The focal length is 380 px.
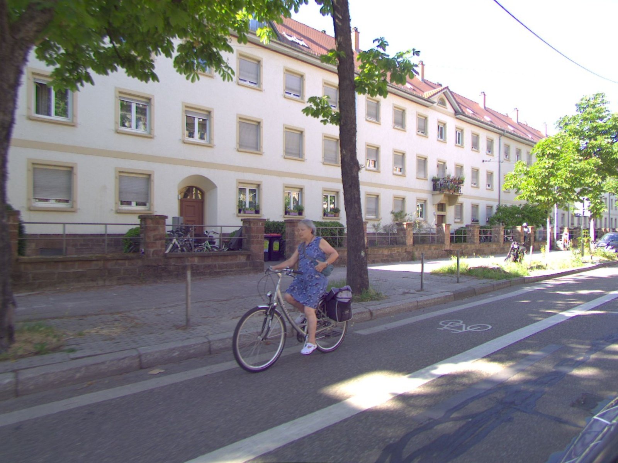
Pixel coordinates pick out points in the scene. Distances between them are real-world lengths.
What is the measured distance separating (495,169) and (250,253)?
30.7m

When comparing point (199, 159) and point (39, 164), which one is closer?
point (39, 164)

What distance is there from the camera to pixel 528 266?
13789mm

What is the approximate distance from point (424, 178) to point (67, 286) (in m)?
24.4

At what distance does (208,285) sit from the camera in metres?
8.98

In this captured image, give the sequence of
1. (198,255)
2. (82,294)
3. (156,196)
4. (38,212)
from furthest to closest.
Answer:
(156,196) → (38,212) → (198,255) → (82,294)

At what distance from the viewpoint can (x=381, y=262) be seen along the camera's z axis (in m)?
15.0

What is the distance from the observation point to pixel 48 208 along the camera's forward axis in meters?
13.0

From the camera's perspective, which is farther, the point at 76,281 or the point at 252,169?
the point at 252,169

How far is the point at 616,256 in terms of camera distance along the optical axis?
774 inches

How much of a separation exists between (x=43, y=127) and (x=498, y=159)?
34804mm

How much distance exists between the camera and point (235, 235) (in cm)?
1172

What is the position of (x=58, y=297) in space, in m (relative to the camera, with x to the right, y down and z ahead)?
(-4.80, 1.21, 7.21)

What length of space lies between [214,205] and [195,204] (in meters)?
0.91

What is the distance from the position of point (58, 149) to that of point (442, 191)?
2377 centimetres

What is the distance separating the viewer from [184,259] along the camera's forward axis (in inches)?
394

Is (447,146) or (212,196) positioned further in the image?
(447,146)

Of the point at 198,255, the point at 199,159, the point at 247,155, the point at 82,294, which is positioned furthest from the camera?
the point at 247,155

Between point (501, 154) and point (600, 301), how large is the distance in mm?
30934

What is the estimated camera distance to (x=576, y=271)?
48.6 feet

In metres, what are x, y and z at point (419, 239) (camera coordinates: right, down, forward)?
(5.16, 0.36, 18.16)

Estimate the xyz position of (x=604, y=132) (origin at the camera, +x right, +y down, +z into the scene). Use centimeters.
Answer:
(1495, -483, 1983)

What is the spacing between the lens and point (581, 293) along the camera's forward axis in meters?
9.43
